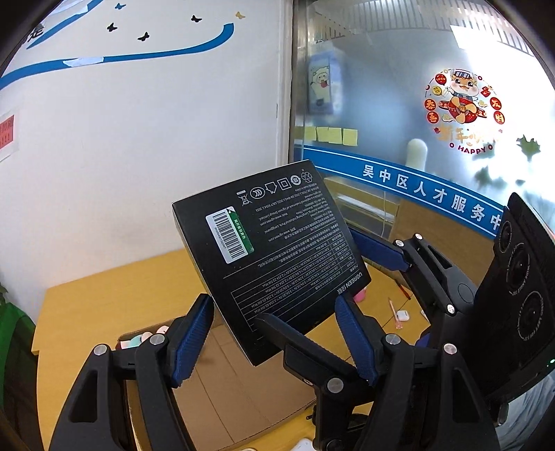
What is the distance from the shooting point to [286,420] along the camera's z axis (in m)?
0.307

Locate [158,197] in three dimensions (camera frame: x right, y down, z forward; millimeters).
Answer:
(-478, -171, 773)

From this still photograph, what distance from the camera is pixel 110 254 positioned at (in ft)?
2.386

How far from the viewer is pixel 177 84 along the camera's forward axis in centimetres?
60.8

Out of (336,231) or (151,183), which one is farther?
(151,183)

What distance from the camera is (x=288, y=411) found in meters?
0.354

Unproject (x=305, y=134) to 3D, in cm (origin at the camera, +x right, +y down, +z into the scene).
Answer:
(16.2, -54.0, 99.7)

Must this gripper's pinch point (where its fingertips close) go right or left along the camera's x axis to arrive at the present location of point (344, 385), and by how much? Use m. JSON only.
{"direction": "right", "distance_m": 0.029}

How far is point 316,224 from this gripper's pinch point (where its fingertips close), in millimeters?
51

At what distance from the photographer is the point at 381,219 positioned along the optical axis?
79.8 cm

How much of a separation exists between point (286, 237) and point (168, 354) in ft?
0.284

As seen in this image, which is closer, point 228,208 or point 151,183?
point 228,208

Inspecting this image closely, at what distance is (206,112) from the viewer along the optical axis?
2.407 feet

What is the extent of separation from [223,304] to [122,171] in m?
0.829

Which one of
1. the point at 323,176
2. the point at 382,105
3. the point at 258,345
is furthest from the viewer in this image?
the point at 323,176

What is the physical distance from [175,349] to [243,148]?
0.956m

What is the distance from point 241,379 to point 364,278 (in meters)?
0.440

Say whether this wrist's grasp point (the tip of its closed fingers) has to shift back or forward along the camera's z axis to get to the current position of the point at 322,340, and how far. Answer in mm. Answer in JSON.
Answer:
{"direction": "forward", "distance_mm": 412}

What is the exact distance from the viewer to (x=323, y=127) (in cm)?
89.6

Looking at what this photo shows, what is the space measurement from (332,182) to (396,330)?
0.702 m

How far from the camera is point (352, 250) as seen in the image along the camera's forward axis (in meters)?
0.139

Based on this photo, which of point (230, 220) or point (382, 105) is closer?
point (230, 220)

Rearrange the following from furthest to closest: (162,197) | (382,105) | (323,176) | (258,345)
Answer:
(323,176) > (162,197) > (382,105) > (258,345)

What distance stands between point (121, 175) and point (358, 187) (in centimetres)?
97.5

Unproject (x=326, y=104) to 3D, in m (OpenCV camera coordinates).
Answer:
(0.247, -0.633, 0.836)

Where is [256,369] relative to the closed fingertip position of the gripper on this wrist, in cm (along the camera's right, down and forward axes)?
(-4.4, 28.3, 32.1)

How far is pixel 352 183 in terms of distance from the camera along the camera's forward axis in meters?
0.863
